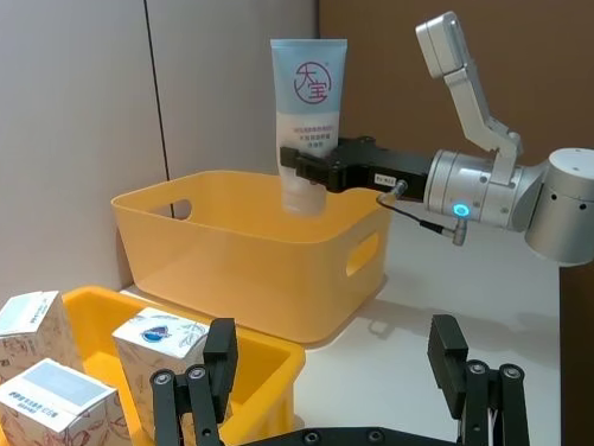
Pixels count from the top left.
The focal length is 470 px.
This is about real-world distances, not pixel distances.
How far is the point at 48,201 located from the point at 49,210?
0.4in.
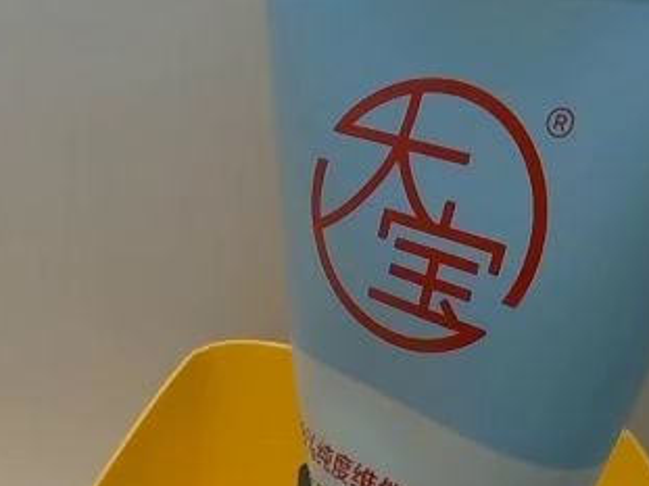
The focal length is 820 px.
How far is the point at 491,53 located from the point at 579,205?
0.8in.
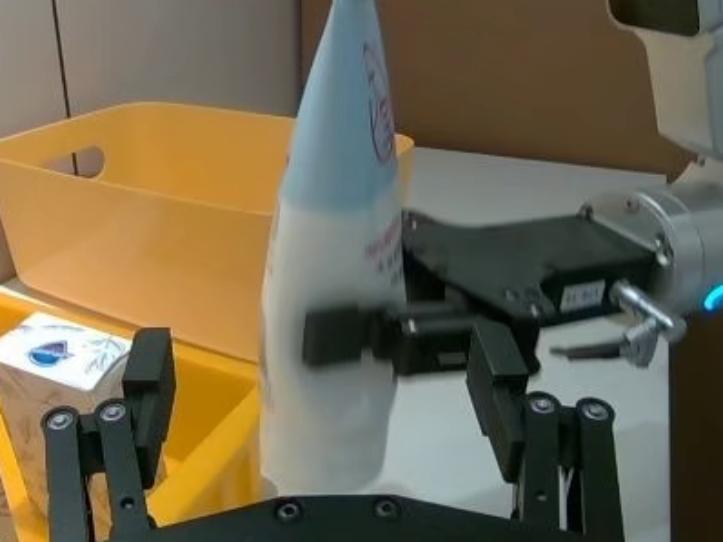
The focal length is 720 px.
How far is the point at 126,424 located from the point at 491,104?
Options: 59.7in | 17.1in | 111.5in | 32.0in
32.0in
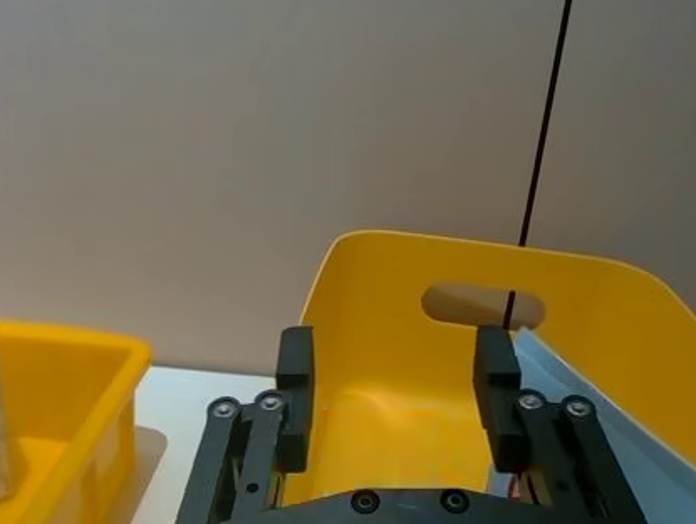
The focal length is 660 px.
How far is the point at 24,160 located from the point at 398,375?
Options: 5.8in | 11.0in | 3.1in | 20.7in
11.0in
